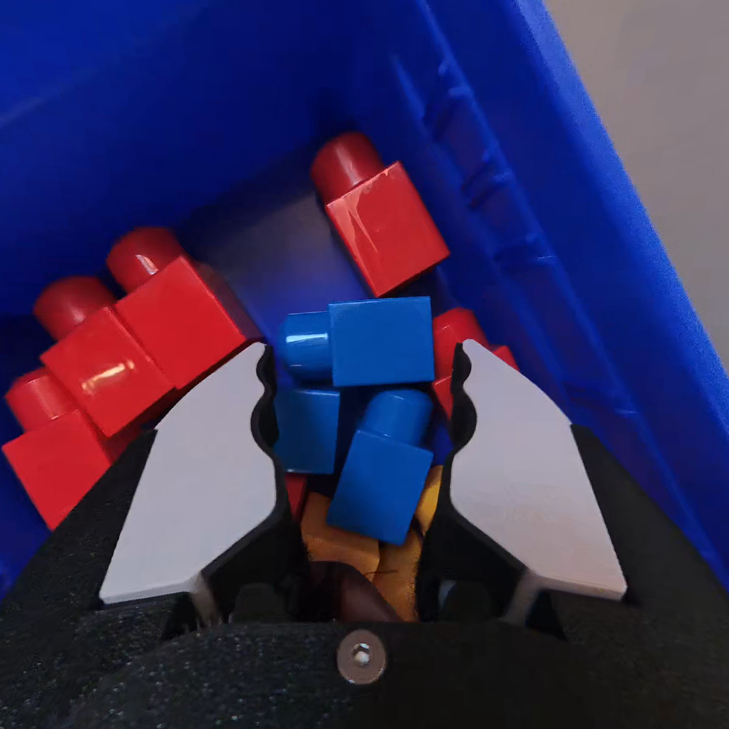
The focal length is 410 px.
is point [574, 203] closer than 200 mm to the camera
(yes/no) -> Yes
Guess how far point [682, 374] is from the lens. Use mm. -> 87 mm
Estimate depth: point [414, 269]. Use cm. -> 15 cm
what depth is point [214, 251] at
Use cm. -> 17 cm
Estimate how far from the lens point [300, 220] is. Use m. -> 0.18 m
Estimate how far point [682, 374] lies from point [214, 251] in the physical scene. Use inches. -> 7 in
